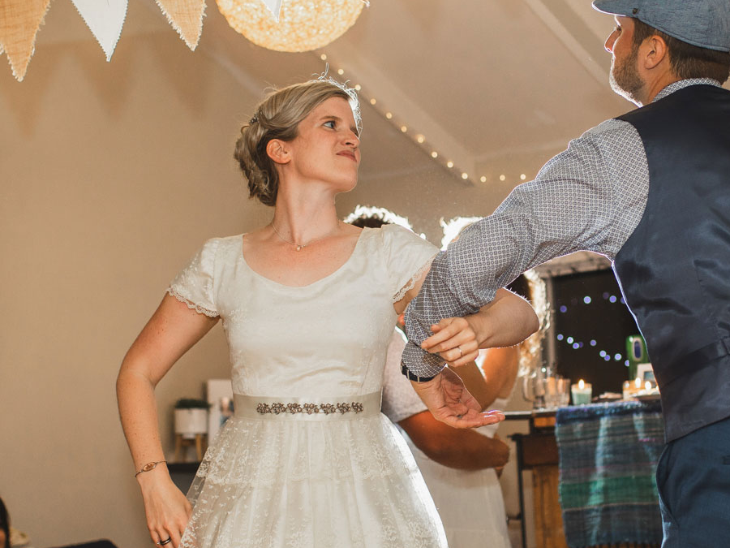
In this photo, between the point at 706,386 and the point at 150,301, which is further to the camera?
the point at 150,301

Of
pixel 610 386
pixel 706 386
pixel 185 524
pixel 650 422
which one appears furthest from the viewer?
pixel 610 386

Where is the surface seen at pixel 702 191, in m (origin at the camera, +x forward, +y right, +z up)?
(1.74, 0.51, 0.13)

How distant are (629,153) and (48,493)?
410 centimetres

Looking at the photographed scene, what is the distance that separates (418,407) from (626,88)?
0.88 m

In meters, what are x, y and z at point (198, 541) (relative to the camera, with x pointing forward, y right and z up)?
(2.05, -0.28, -0.46)

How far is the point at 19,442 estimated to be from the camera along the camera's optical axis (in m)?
5.22

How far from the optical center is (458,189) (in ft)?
21.6

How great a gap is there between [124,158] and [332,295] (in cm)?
391

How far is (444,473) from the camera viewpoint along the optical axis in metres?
3.27

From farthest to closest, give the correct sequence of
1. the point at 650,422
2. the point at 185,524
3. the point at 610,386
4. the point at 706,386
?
the point at 610,386 → the point at 650,422 → the point at 185,524 → the point at 706,386

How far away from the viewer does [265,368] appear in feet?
7.01

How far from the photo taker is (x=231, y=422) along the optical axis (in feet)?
7.13

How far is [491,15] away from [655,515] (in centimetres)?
273

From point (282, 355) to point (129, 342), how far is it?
368 centimetres

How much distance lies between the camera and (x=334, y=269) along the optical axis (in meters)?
2.19

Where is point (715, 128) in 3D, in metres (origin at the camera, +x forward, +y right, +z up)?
(1.78, 0.54, 0.23)

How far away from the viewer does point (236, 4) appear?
4.39 metres

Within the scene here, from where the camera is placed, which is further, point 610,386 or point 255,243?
point 610,386

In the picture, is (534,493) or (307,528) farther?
(534,493)

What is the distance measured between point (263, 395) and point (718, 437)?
82cm

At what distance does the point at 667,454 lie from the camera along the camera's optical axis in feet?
5.96

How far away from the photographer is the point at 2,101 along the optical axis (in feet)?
17.5
